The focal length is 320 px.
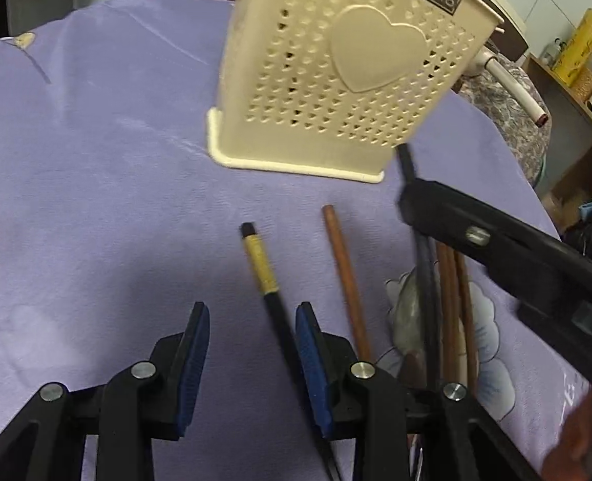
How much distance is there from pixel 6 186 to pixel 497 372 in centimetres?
34.0

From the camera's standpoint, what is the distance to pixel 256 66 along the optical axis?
0.441 feet

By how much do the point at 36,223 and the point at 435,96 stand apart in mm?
239

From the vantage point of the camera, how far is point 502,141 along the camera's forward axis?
0.386 meters

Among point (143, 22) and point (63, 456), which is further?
point (143, 22)

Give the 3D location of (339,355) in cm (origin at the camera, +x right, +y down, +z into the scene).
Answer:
(1.4, 3.4, 8.9)

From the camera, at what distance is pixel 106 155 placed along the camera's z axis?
0.520 feet

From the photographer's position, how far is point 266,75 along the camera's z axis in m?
0.142

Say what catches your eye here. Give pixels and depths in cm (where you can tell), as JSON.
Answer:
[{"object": "gold band", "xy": [265, 266]}, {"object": "brown chopstick", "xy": [343, 266], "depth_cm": 17.4}, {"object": "cream perforated utensil holder", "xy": [333, 72], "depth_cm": 14.5}]

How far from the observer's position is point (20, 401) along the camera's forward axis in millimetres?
79

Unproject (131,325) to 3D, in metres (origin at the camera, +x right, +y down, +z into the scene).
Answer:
(-0.070, 0.038, 0.119)

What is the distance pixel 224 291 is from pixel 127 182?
0.272 feet

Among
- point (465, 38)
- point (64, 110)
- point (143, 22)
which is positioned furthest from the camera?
point (143, 22)

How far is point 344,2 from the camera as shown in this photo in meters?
0.109

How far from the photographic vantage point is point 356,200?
0.214 metres

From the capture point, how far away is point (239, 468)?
10.4 centimetres

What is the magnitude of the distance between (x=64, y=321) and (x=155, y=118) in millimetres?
146

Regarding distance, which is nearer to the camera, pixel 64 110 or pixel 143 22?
pixel 64 110
